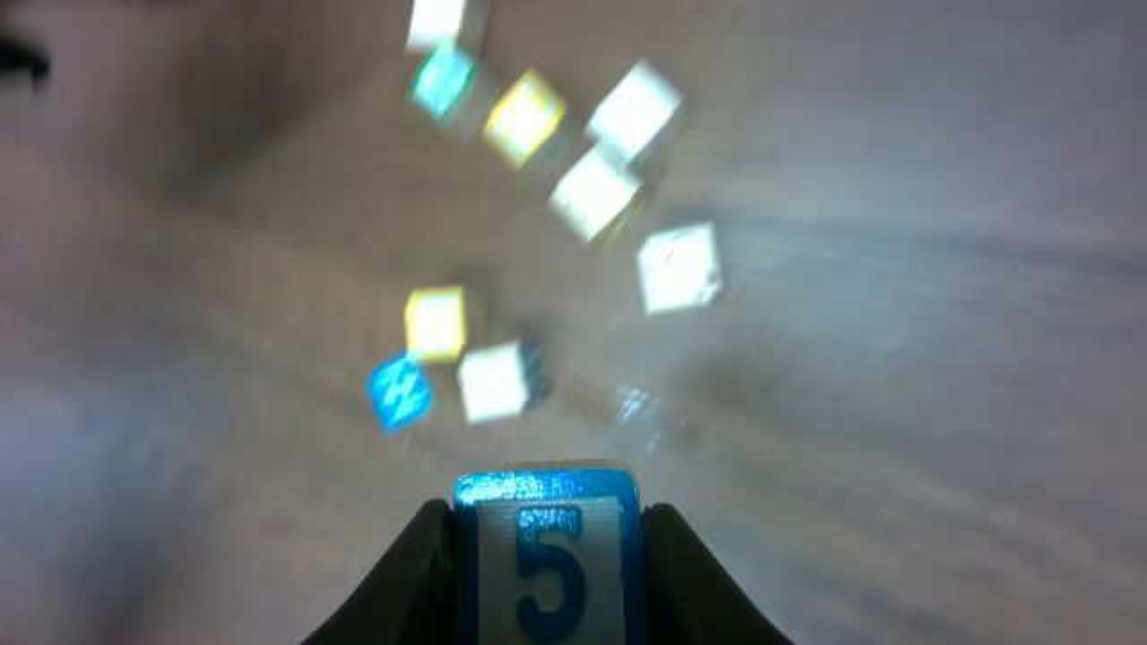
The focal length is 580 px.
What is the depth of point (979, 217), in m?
0.254
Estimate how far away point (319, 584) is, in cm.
35.0
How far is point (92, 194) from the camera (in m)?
0.412
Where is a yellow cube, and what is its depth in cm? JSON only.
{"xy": [436, 305], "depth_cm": 29.6}
